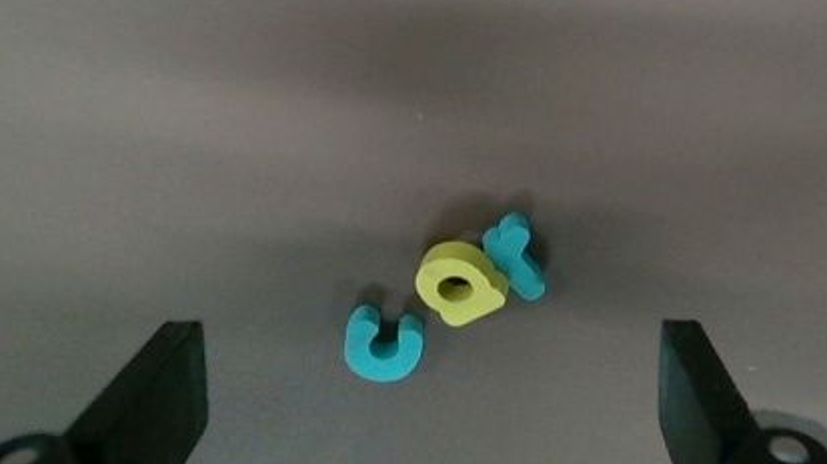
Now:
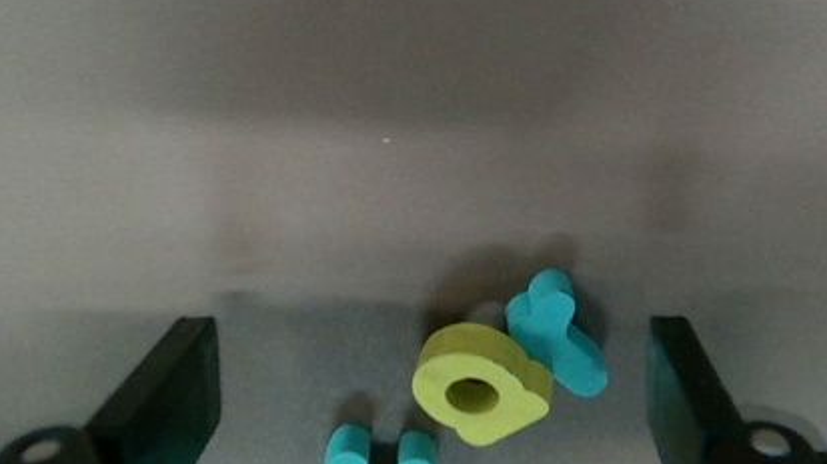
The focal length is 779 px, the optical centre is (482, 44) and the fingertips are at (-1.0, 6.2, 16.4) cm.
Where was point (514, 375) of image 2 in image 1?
[485, 276]
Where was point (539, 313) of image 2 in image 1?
[505, 239]
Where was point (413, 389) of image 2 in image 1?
[416, 281]
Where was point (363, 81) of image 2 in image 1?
[402, 72]
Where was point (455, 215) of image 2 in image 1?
[456, 170]
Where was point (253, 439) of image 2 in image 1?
[296, 311]
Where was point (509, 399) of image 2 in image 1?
[479, 292]
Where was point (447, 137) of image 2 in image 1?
[457, 116]
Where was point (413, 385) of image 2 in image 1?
[416, 278]
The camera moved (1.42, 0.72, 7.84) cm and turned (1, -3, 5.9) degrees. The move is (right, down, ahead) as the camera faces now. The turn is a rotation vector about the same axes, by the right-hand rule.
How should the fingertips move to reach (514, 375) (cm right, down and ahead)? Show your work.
Same point in image 1: (485, 276)
Lens distortion: small
Without the rotation = (485, 276) rotated by (-1, 3, -5.9) degrees = (551, 288)
Shift in y = 288 - 375 = -87 px
Pixels from centre = 288 - 44 = 244 px
Depth = (focal length * move down - pixels from centre * move ahead) / shift = (779 * 0.72 - 244 * 7.84) / (-87) = (560.88 - 1912.96) / (-87) = -1352.08 / (-87) = 15.5 cm
Right of the camera = (x - centre x) * depth / focal length = (514 - 482) * 15.5 / 779 = 0.6 cm
Down from the camera = (y - centre y) * depth / focal length = (375 - 44) * 15.5 / 779 = 6.6 cm
From the fingertips = (right, down, depth) - fingertips = (0.6, 6.6, 15.5) - (-1.0, 6.2, 16.4) = (1.6, 0.4, -0.9) cm
Would closing now pinch that exact spot? yes
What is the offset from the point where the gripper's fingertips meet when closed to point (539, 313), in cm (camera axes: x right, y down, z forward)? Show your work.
Same point in image 1: (505, 239)
Lens distortion: small
Without the rotation = (505, 239) rotated by (-1, 3, -5.9) degrees = (567, 249)
Shift in y = 249 - 313 = -64 px
Pixels from centre = 249 - 44 = 205 px
Depth = (focal length * move down - pixels from centre * move ahead) / shift = (779 * 0.72 - 205 * 7.84) / (-64) = (560.88 - 1607.2) / (-64) = -1046.32 / (-64) = 16.3 cm
Right of the camera = (x - centre x) * depth / focal length = (539 - 482) * 16.3 / 779 = 1.2 cm
Down from the camera = (y - centre y) * depth / focal length = (313 - 44) * 16.3 / 779 = 5.6 cm
From the fingertips = (right, down, depth) - fingertips = (1.2, 5.6, 16.3) - (-1.0, 6.2, 16.4) = (2.2, -0.6, -0.1) cm
Would closing now pinch that exact spot? maybe
